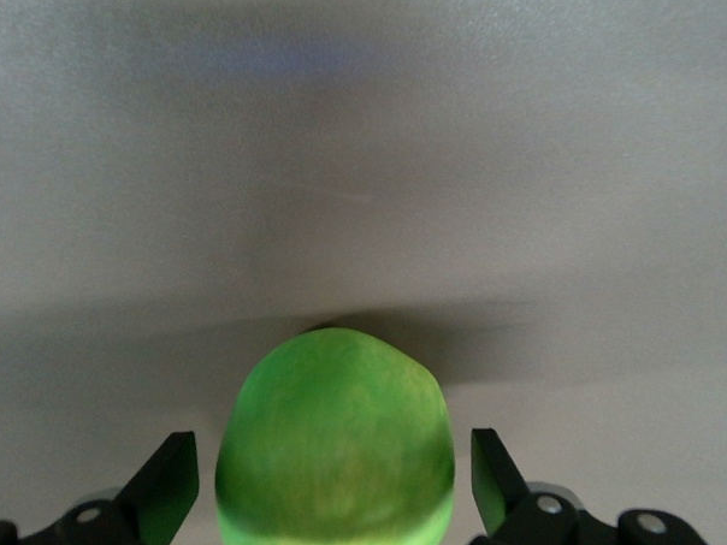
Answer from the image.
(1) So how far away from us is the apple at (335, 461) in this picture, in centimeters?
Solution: about 12.4 cm
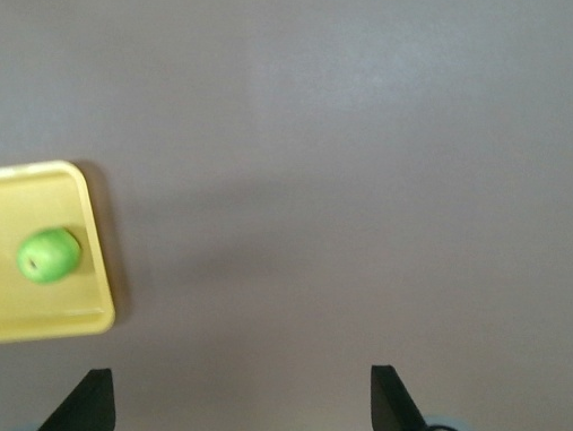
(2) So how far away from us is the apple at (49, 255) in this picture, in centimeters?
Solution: about 59.5 cm
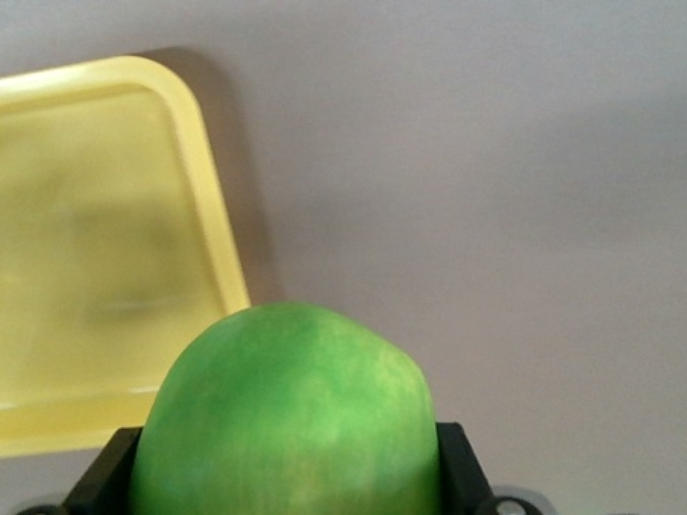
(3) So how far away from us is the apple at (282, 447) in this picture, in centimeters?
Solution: about 11.9 cm
